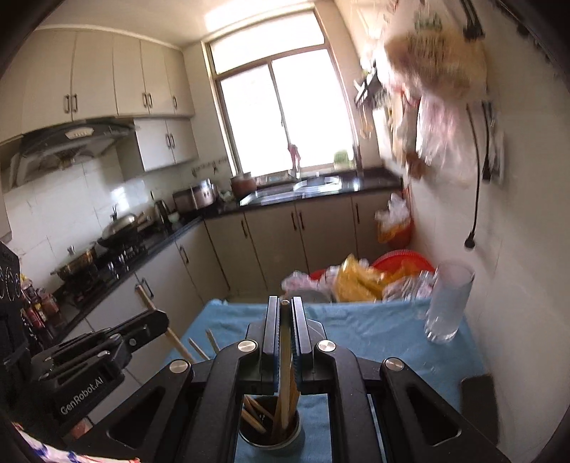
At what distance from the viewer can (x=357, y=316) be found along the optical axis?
1.544 feet

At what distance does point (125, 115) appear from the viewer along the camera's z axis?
1.00 m

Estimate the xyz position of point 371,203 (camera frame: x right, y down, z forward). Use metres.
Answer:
(0.563, -0.268, 1.258)

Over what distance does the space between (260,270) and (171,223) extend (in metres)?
0.85

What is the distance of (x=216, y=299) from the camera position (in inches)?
66.64

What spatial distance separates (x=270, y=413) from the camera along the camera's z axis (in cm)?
23.8

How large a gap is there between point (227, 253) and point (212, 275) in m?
0.22

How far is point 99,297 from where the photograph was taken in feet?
2.42

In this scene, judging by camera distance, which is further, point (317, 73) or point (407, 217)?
point (317, 73)

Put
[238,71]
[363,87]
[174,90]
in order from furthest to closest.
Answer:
[238,71]
[174,90]
[363,87]

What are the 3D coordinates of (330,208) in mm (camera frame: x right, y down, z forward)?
(310, -241, 1344)

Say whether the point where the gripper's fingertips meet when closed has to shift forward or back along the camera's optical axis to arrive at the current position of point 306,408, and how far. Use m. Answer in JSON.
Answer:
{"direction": "forward", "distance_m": 0.168}

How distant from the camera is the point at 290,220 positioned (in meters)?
1.45

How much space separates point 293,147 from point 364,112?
635 mm

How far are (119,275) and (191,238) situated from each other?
0.63 meters

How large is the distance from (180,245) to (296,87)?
1.62m

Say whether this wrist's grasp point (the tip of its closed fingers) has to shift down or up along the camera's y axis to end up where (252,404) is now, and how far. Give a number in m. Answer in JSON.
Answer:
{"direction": "down", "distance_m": 0.171}

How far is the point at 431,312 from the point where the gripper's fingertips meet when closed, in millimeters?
378

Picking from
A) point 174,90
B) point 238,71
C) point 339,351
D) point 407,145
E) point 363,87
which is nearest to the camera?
point 339,351

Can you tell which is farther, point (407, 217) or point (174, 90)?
point (174, 90)

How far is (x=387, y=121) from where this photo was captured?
1065 millimetres

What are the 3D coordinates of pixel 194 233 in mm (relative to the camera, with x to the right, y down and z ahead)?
(-627, -96, 1498)

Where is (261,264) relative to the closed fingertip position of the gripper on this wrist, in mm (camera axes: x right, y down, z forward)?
(-149, 106, 1549)

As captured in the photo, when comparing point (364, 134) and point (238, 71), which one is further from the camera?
point (238, 71)

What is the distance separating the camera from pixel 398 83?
1.127 ft

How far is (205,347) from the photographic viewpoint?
0.47 meters

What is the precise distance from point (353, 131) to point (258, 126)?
0.87m
